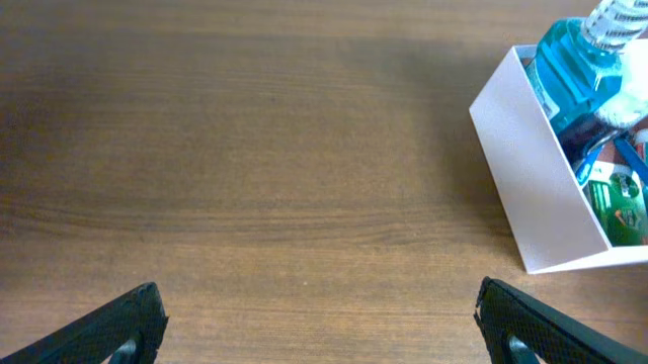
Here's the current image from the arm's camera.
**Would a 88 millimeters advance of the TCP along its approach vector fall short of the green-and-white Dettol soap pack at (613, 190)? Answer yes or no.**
yes

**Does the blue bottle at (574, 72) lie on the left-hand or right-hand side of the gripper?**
right

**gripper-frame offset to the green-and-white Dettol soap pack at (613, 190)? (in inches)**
right by 10.6 inches, down by 2.7 inches, forward by 7.9 inches

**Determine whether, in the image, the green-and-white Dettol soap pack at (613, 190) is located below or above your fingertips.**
above

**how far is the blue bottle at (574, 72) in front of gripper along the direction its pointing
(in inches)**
7.4 inches

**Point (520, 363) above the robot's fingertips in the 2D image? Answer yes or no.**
no

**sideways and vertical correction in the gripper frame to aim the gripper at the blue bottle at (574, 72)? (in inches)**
right by 7.5 inches, up by 1.5 inches

